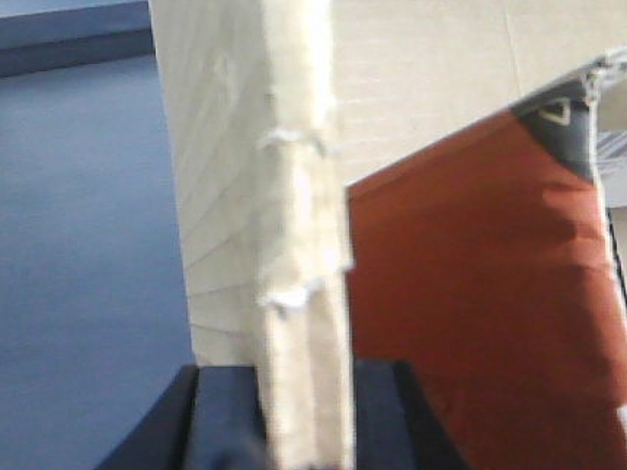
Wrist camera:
Q: Checking: how far is the open box seen at (488, 16) from my camera right now in centimeters?
A: around 30.9 cm
Q: Checking: how far is the surface at (284, 5) from my camera right now in centimeters?
A: around 8.3 cm
Q: Checking: how far is the surface at (454, 312) from my camera right now in centimeters?
A: around 17.4 cm
Q: Checking: how far is the surface at (373, 25) from my camera right now in centimeters?
A: around 29.5 cm
Q: Checking: how far is the surface at (357, 221) from my camera right now in centimeters?
A: around 20.2 cm
Q: Checking: how far is the surface at (301, 248) from my camera right now in centimeters?
A: around 8.4 cm
